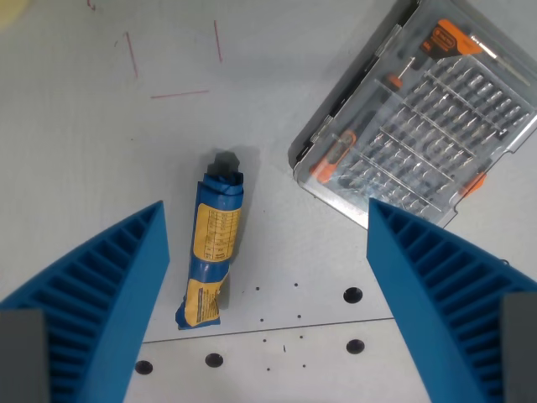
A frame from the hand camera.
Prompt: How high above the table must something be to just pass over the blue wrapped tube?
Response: It reaches 3 centimetres.

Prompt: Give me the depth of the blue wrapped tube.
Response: The depth is 40 centimetres.

